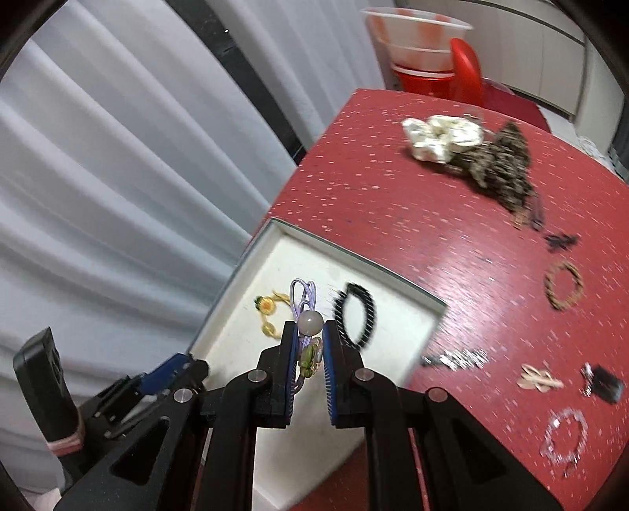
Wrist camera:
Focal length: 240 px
white tray visible: yes
lens-to-spot at pixel (257, 331) distance: 10.2 inches
dist the spot at pixel (252, 378) to the spot at pixel (224, 394): 0.5 inches
